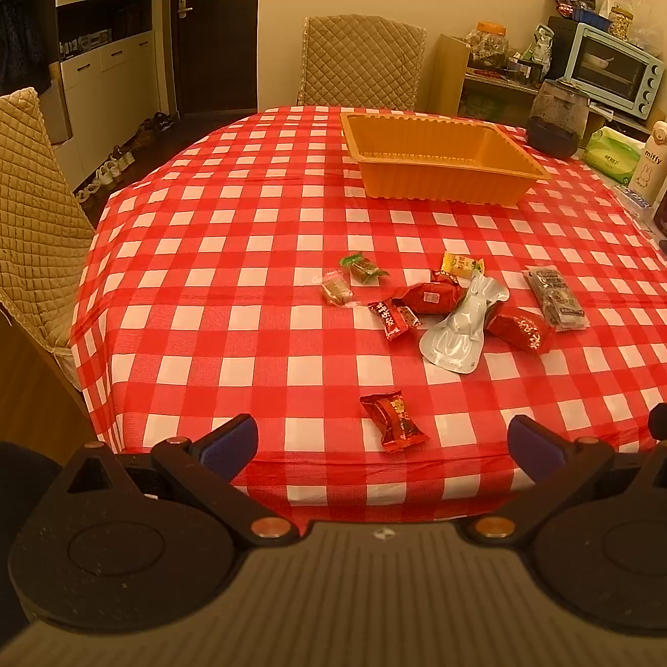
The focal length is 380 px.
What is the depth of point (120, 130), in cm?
197.4
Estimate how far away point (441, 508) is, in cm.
25.9
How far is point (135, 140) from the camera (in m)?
2.161
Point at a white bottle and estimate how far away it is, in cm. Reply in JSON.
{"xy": [654, 165], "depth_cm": 57.2}
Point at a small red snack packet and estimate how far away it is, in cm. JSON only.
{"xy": [386, 408], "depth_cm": 26.3}
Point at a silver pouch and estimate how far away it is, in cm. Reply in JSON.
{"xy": [451, 344], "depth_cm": 31.3}
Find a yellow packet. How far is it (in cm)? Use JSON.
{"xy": [457, 265], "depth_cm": 39.2}
